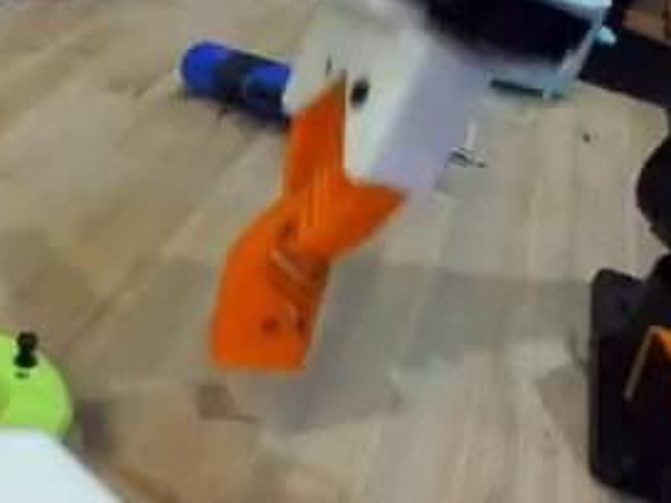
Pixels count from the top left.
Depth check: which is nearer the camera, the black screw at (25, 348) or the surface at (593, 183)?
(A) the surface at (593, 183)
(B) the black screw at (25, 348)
(B)
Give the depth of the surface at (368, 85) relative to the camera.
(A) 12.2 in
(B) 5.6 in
(A)
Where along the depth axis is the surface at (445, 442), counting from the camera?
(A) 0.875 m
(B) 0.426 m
(B)
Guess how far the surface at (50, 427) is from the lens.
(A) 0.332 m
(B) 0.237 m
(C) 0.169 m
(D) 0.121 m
(A)
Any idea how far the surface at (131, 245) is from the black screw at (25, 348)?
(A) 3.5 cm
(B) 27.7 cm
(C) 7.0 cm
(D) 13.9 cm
(D)
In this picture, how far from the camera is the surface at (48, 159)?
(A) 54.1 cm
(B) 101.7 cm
(A)
